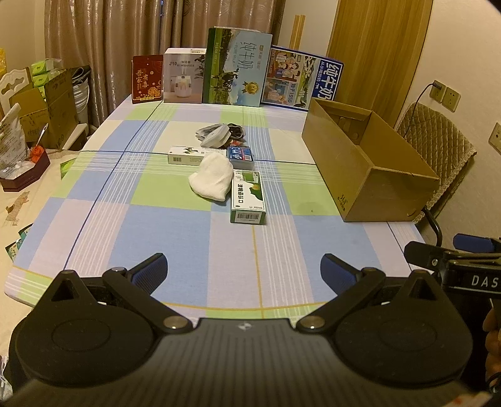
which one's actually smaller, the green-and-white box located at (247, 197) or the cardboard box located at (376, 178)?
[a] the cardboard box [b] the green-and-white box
b
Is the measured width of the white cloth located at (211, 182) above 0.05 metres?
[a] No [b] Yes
b
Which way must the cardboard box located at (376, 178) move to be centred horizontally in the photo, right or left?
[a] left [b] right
a
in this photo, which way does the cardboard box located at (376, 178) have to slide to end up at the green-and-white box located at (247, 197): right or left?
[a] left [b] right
a
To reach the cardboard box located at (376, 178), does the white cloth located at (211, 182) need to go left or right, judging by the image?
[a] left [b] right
b
